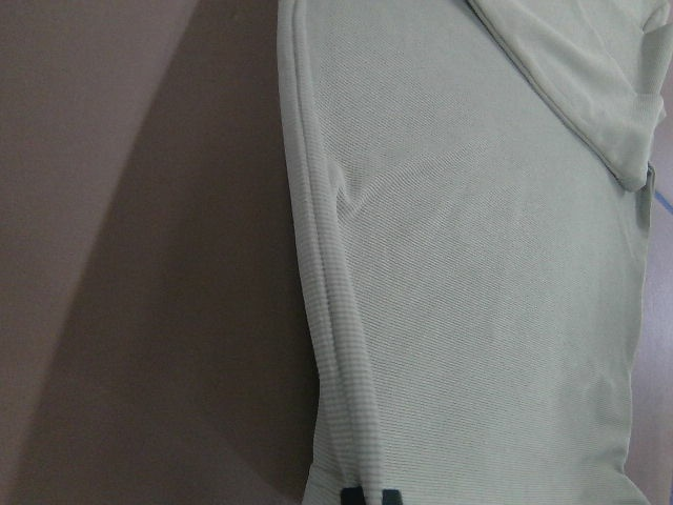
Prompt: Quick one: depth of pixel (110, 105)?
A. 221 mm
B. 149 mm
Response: A

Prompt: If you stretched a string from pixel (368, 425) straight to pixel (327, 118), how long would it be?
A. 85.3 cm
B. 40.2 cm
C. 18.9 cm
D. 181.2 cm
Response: C

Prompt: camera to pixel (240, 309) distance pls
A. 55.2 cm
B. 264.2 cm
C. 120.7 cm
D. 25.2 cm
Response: D

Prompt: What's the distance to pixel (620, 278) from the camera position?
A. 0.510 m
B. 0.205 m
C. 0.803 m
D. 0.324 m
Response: A

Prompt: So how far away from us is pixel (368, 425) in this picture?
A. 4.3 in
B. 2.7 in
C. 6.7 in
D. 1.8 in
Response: C

